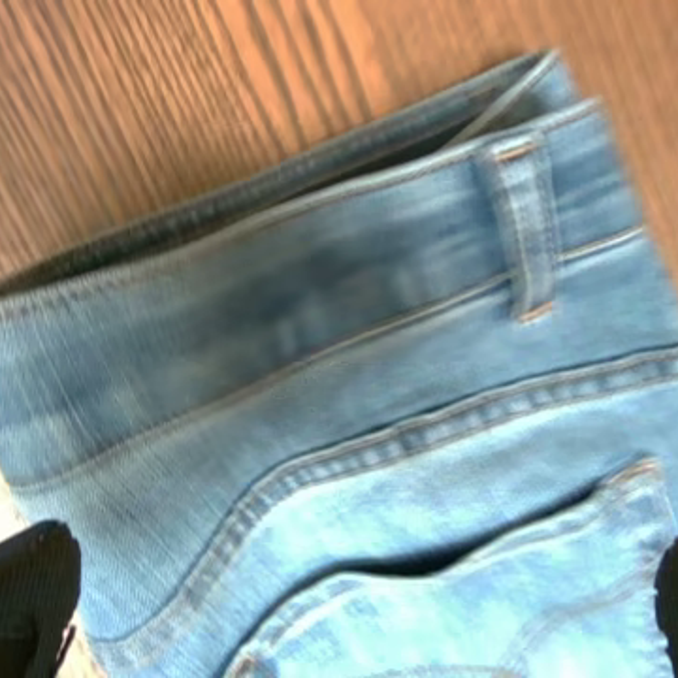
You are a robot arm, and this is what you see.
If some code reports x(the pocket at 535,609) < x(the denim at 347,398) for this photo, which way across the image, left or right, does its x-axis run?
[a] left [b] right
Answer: [a]
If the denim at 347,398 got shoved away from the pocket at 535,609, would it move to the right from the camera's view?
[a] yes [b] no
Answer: [b]
